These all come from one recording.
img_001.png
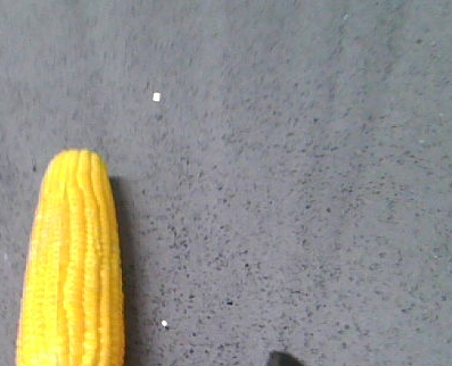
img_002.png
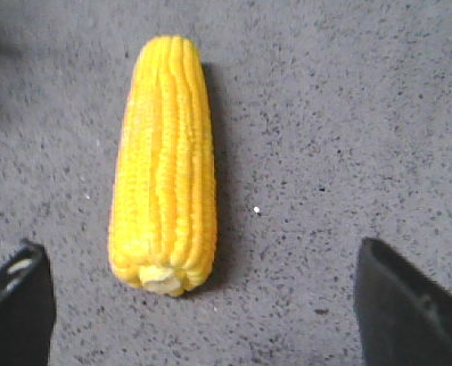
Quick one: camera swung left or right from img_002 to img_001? right
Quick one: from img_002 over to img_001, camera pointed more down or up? up
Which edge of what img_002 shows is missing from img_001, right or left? left
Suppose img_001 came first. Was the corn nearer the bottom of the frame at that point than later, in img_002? yes
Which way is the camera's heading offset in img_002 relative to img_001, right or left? left
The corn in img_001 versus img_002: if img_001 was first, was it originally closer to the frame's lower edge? yes
